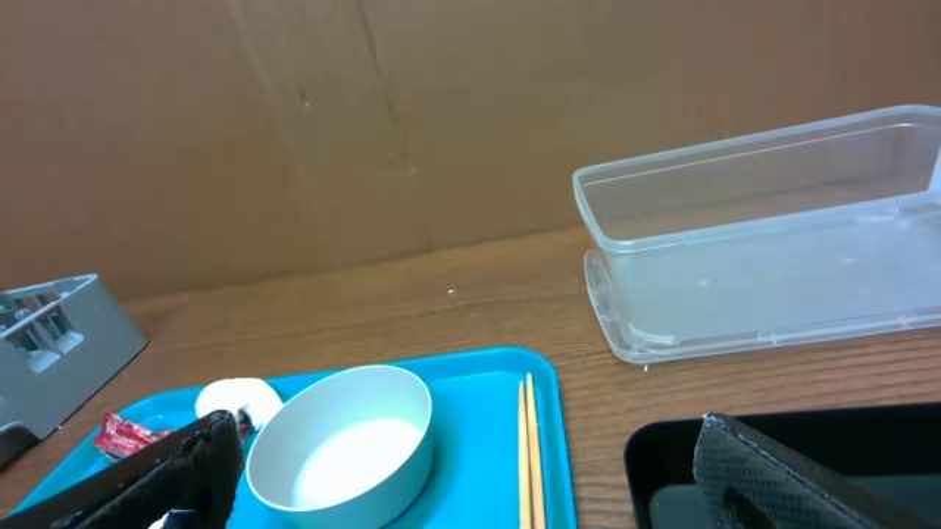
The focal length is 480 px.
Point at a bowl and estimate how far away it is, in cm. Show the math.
Location: (338, 468)
Opposite edges: (252, 447), (431, 447)
Span in the image = 431 - 252 = 179 px
Actual span ~ 11.7 cm
Depth = focal length * actual span / span in the image = 480 * 11.7 / 179 = 31.4 cm
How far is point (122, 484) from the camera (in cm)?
6.5
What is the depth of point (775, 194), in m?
0.468
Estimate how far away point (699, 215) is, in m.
0.483
